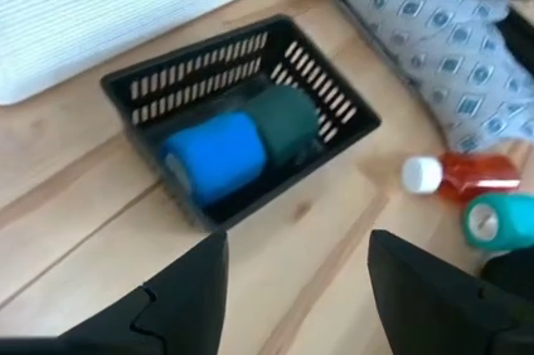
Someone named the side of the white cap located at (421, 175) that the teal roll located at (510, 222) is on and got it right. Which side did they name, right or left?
Right

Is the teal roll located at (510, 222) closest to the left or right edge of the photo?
Right

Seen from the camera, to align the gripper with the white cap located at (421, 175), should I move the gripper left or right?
Right

